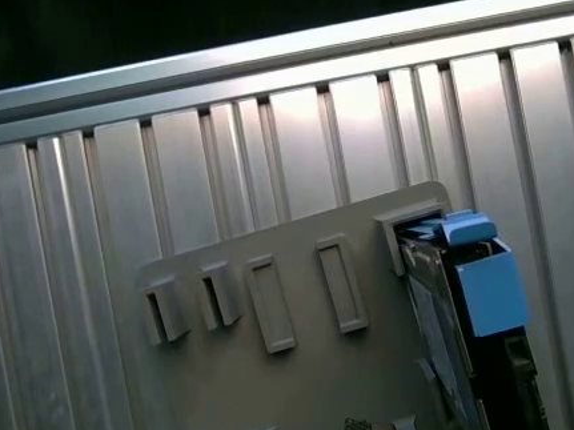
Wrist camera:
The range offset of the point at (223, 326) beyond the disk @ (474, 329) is 16.7 centimetres.
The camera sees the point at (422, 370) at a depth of 31.8 centimetres.
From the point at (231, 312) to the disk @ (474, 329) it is 17.8 centimetres.
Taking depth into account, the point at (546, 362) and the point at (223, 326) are 21.0 centimetres apart.
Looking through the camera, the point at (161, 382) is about 35.3 centimetres away.
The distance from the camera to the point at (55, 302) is 36.2 centimetres.
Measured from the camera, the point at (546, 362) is 32.4 centimetres away.
